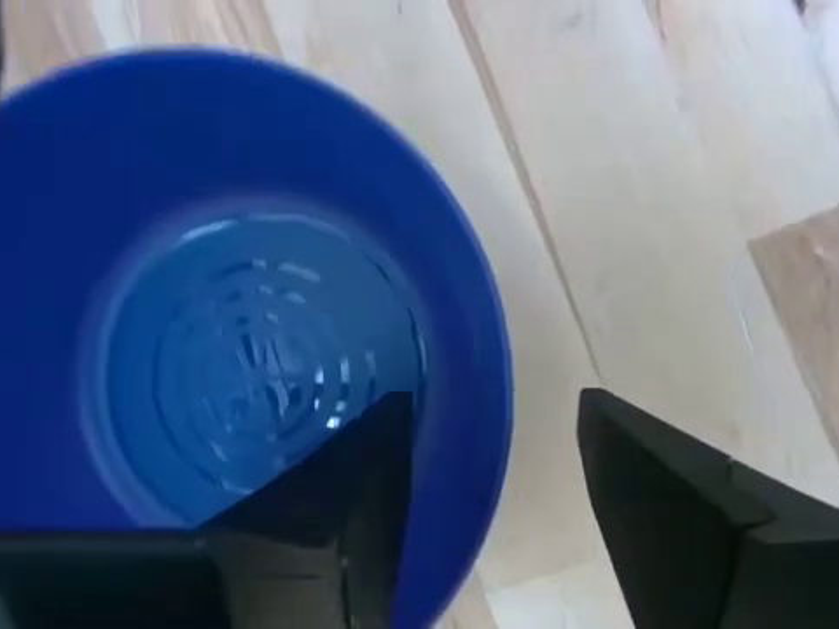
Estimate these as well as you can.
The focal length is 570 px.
Q: To point my fingers straight at the blue bowl at (x=184, y=217), up or down in my image?
A: Up
Q: How far should you strafe to line up with the blue bowl at (x=184, y=217)? [cm]
A: Left by 7.4 cm
Q: What distance separates the blue bowl at (x=184, y=217) from the camera? [cm]
A: 13.6 cm
